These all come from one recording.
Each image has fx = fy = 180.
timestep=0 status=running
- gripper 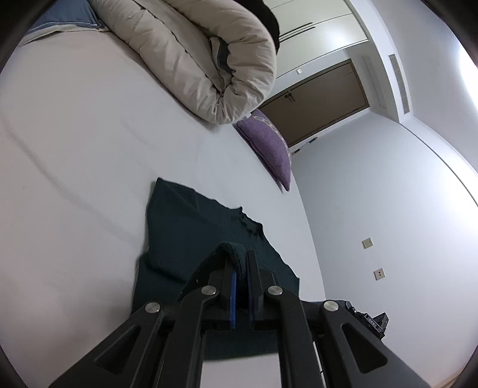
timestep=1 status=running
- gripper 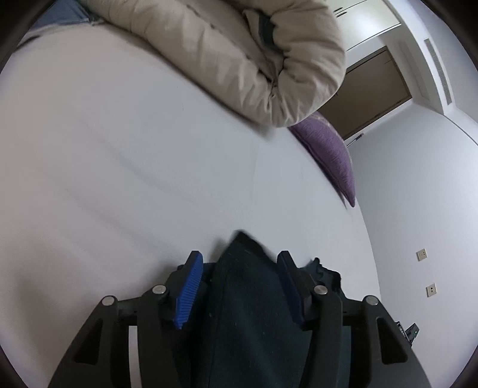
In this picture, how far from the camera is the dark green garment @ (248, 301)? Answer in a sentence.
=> The camera is 0.16 meters from the dark green garment @ (248, 301).
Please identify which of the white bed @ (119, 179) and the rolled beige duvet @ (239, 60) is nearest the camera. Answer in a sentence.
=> The white bed is nearer.
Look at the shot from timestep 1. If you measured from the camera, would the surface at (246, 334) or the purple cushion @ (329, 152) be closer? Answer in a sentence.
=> The surface at (246, 334) is closest.
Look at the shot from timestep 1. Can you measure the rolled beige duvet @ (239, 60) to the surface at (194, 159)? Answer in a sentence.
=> I get 0.26 meters.
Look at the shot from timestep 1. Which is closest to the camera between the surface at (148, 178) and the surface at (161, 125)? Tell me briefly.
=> The surface at (148, 178), it seems.
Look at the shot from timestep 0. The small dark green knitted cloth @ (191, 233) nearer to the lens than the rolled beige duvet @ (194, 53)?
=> Yes
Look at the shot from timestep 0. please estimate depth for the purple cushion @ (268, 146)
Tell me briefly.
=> 0.86 meters, roughly.
